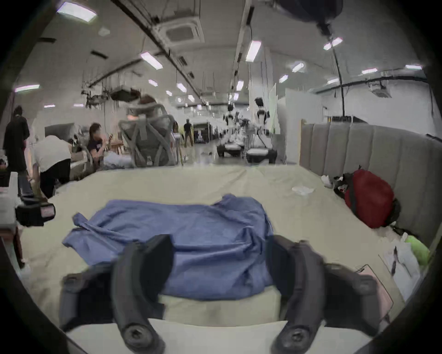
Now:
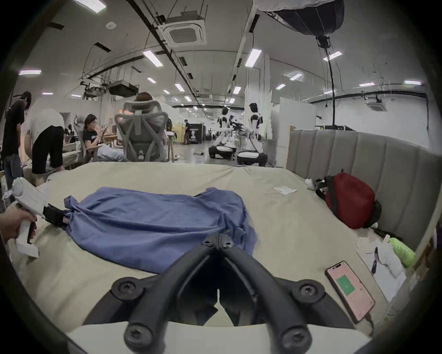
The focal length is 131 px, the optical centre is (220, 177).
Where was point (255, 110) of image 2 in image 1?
[261, 105]
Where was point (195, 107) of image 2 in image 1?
[199, 106]
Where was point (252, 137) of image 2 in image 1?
[260, 132]
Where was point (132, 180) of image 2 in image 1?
[142, 190]
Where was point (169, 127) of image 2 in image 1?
[176, 129]
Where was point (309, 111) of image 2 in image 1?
[315, 102]
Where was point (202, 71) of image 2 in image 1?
[203, 69]
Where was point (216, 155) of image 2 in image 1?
[225, 154]
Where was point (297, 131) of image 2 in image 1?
[308, 125]
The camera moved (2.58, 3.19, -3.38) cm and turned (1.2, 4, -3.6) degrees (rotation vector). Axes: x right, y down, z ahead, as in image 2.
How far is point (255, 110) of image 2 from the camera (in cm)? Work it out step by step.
In image 1: (261, 105)
Lens distortion: too large to triangulate
Depth ≈ 272.5 cm
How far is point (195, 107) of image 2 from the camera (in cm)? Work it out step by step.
In image 1: (199, 106)
Lens distortion: too large to triangulate
Depth ≈ 684.4 cm
